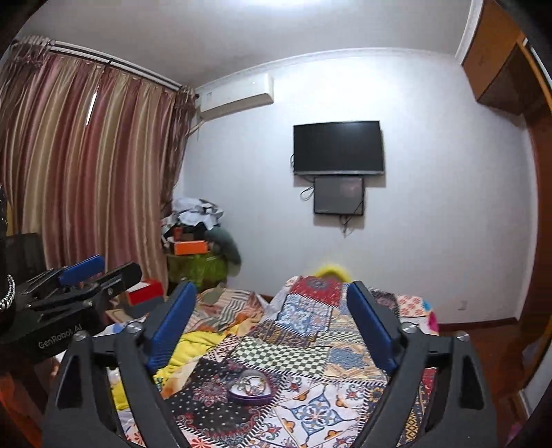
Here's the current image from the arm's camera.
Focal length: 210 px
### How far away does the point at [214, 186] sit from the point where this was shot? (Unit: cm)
Roughly 210.2 cm

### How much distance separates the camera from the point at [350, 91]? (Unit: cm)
Roughly 146.3 cm

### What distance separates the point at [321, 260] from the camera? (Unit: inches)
Roughly 66.7 in

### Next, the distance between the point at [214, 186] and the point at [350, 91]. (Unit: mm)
Roughly 1595 mm

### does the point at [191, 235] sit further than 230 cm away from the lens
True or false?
False

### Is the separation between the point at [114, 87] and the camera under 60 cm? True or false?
False

